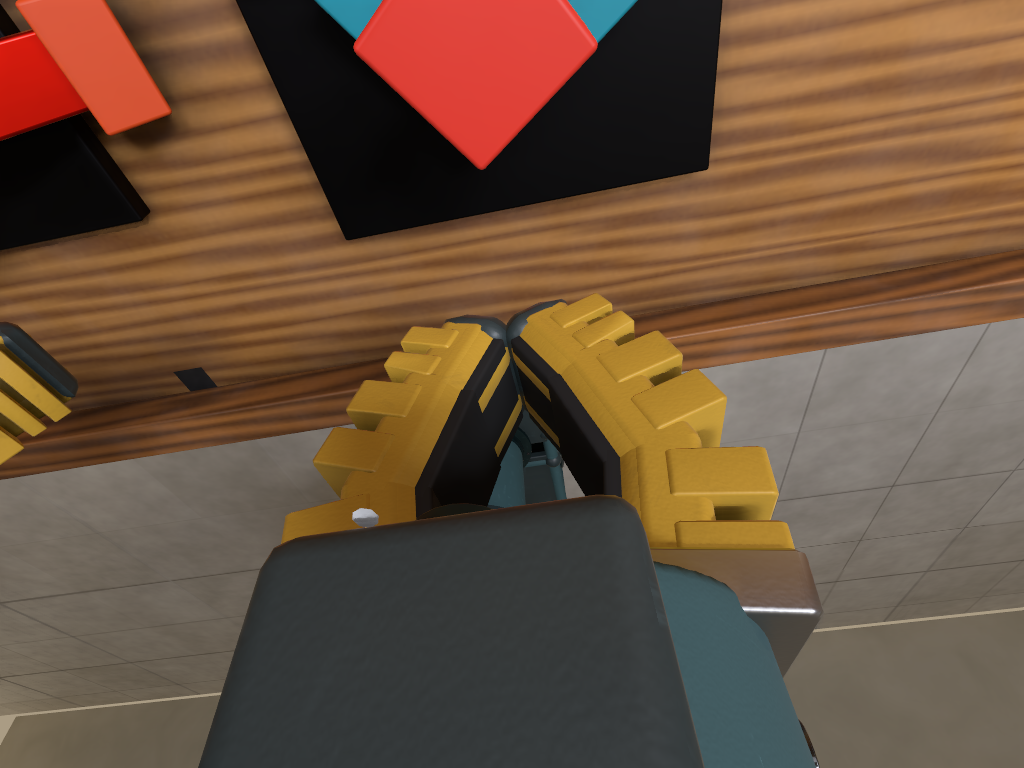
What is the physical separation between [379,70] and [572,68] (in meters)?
0.058

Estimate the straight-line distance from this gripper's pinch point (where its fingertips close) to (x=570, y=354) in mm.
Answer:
25

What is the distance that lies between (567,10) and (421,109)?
51 mm

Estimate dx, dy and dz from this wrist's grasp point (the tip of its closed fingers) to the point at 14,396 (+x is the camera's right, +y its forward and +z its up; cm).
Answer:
(-18.0, 5.5, -0.5)

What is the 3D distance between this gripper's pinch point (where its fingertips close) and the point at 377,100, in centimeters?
23.5

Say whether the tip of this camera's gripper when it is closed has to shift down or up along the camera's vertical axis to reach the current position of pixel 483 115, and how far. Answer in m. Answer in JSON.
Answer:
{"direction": "up", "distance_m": 0.084}

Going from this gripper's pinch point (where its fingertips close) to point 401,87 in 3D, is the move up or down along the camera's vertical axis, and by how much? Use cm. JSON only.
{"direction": "up", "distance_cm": 8.9}

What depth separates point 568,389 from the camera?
10.5 centimetres

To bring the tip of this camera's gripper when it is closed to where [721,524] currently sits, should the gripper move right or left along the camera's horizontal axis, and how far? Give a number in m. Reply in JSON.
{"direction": "right", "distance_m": 0.030}

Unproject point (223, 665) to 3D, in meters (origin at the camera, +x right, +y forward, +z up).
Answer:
(-1.788, 3.191, -1.744)

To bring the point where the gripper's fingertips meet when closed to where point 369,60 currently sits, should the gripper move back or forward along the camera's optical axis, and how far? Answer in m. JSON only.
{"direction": "forward", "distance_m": 0.021}

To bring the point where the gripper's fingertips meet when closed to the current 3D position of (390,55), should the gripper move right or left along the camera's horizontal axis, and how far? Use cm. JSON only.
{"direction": "left", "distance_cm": 3.7}

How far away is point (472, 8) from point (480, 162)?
42 millimetres

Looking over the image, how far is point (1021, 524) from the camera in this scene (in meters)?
2.326

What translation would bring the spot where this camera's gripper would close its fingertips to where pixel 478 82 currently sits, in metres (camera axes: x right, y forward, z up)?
(-0.012, 0.026, 0.091)

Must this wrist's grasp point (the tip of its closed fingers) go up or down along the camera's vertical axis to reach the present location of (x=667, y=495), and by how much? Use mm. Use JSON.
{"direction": "down", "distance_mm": 19}

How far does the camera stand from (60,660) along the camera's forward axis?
3021 millimetres

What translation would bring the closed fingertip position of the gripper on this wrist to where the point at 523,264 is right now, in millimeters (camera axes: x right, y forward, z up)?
(7, 250, 87)

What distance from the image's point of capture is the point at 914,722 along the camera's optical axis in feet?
9.227

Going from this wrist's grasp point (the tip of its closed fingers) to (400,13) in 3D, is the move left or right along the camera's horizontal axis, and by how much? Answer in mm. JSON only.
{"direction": "left", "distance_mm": 33}
